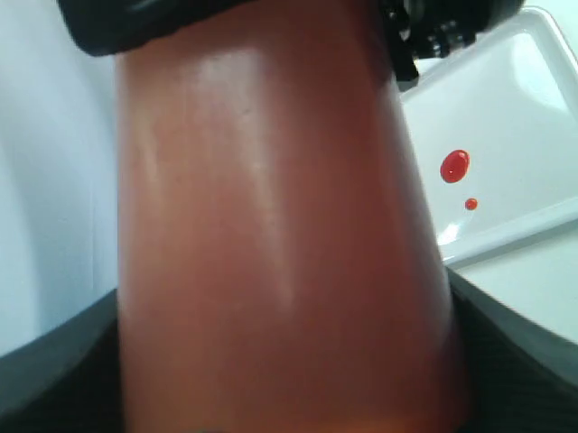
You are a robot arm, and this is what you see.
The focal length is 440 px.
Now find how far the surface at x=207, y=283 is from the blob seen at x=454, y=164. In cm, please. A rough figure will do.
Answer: 38
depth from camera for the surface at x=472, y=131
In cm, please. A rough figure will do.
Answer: 41
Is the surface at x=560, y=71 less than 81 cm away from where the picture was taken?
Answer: yes
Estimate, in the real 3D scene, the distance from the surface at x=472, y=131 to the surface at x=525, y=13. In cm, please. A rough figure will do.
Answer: 11
